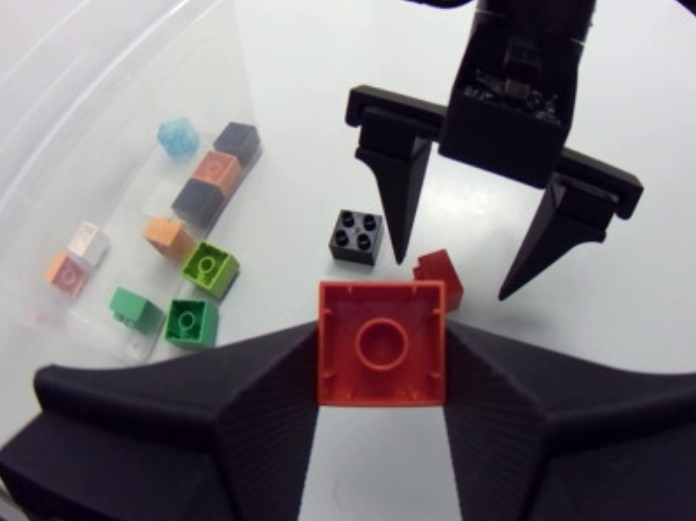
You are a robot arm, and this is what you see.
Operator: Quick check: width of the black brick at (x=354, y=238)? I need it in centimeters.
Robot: Side to side, the width of the black brick at (x=354, y=238) is about 3.1 cm.
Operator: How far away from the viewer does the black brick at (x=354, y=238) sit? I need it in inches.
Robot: From where the picture was taken, the black brick at (x=354, y=238) is about 10.9 in away.
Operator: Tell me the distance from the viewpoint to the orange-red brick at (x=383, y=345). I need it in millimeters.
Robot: In camera coordinates, the orange-red brick at (x=383, y=345) has a depth of 99 mm.
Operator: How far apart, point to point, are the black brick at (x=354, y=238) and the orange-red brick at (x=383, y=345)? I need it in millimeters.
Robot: The distance of the black brick at (x=354, y=238) from the orange-red brick at (x=383, y=345) is about 179 mm.
